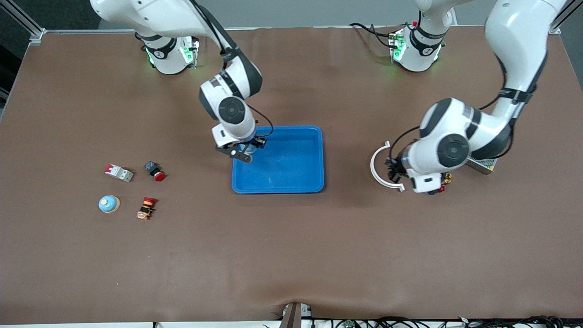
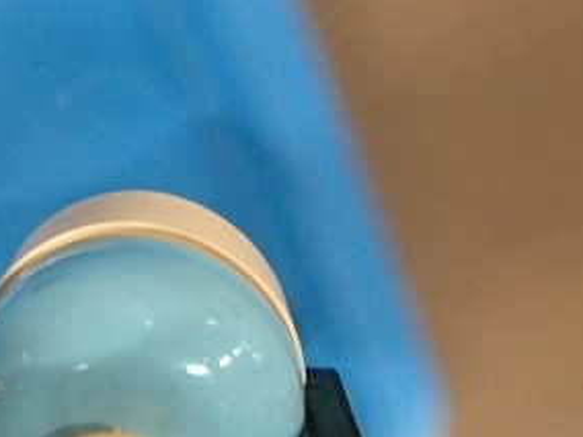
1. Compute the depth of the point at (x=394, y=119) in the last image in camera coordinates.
~20.1 centimeters
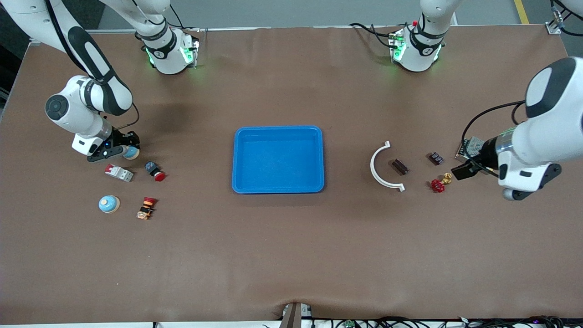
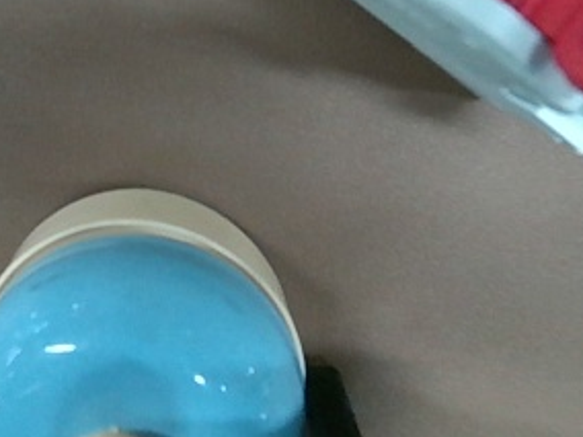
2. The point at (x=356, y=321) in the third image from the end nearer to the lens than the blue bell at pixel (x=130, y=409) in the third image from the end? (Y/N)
N
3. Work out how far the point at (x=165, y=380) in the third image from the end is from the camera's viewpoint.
~12.1 centimeters
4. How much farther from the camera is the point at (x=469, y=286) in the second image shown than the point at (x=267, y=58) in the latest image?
8.6 centimeters
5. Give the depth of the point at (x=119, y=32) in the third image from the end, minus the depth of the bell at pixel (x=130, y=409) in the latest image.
5.3 centimeters
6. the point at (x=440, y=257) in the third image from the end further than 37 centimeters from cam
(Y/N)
N
